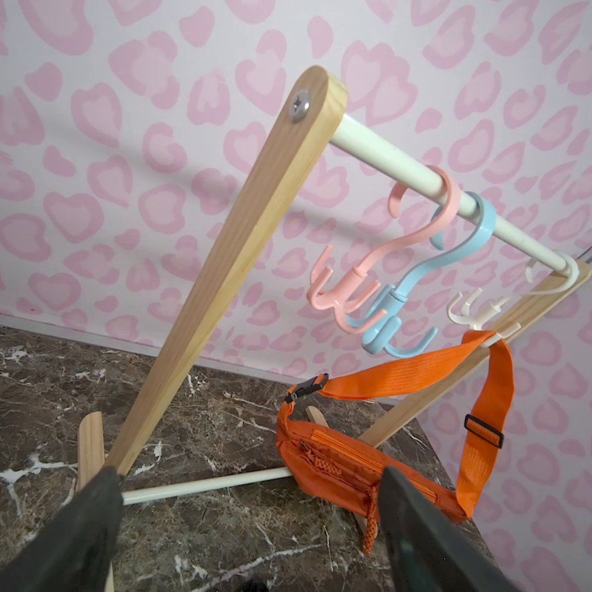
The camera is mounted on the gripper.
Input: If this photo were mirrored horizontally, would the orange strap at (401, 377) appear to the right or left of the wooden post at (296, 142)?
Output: left
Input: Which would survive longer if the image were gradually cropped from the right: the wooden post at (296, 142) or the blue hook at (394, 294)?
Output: the wooden post
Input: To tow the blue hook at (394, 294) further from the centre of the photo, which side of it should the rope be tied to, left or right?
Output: right
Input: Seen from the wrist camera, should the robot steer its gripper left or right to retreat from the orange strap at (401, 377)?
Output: left
